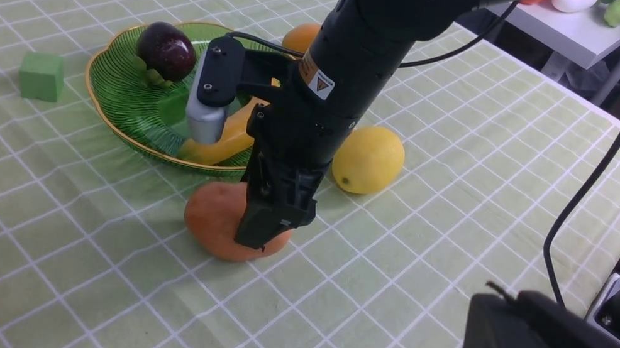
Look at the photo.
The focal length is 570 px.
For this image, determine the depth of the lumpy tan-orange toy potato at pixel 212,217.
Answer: 466 millimeters
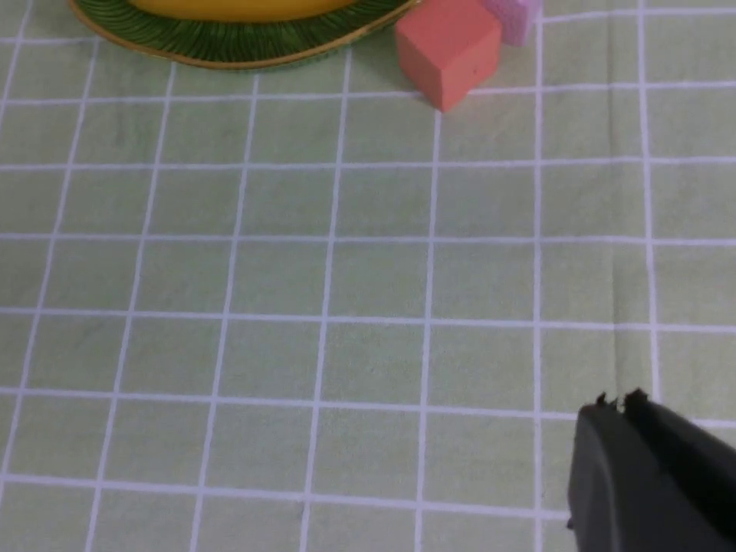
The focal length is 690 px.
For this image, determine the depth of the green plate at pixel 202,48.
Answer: 354 millimeters
